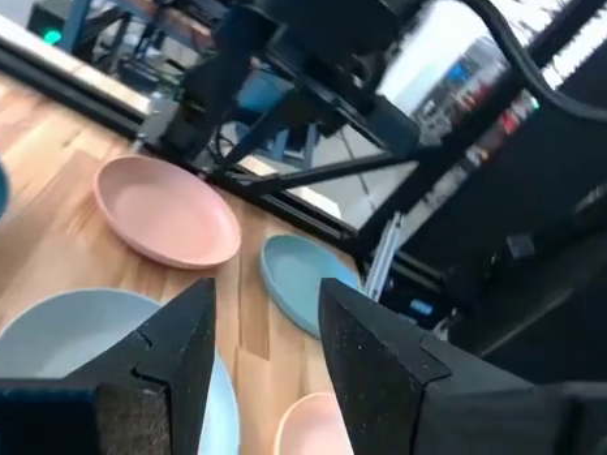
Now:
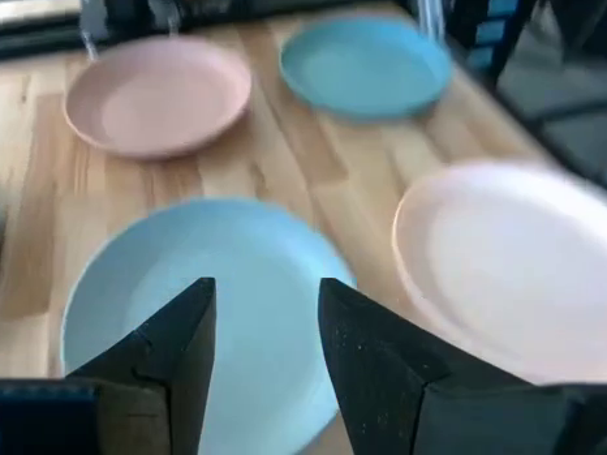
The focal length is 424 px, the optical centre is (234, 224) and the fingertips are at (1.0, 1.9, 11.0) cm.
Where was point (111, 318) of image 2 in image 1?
[37, 357]
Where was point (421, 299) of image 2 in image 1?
out of view
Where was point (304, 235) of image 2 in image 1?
[222, 379]
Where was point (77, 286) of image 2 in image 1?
[27, 311]
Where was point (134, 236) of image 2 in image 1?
[93, 299]
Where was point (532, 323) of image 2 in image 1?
out of view
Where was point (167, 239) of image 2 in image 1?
[117, 317]
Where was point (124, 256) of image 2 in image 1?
[77, 310]
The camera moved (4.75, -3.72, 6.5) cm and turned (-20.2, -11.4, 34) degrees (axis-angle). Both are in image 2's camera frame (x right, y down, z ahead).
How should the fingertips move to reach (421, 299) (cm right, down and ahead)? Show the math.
Match in image 1: out of view, so can't triangulate
Estimated depth ≈ 28.6 cm
Right of the camera = (x − centre x) × depth / focal length = (421 − 234) × 28.6 / 424 = 12.6 cm
Down from the camera = (y − centre y) × depth / focal length = (299 − 224) × 28.6 / 424 = 5.1 cm
Offset = (right, down, depth) − fingertips = (12.6, 5.1, 28.6) − (1.0, 1.9, 11.0) = (11.6, 3.2, 17.6) cm
Would the fingertips close on that exact spot? no
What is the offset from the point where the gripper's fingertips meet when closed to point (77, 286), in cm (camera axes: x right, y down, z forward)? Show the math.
Match in image 1: (27, 311)
Lens distortion: small
Without the rotation = (27, 311) rotated by (20.2, 11.4, -34) degrees = (159, 235)
Shift in x = 159 − 77 = 82 px
Pixels from centre = 159 − 234 = -75 px
Depth = (focal length × move right − pixels from centre × move ahead) / shift = (424 × 4.75 − (-75) × 6.5) / 82 = (2014 − (-487.5)) / 82 = 2501.5 / 82 = 30.5 cm
Right of the camera = (x − centre x) × depth / focal length = (77 − 234) × 30.5 / 424 = -11.3 cm
Down from the camera = (y − centre y) × depth / focal length = (286 − 224) × 30.5 / 424 = 4.5 cm
Offset = (right, down, depth) − fingertips = (-11.3, 4.5, 30.5) − (1.0, 1.9, 11.0) = (-12.3, 2.6, 19.5) cm
Would the fingertips close on that exact spot? no
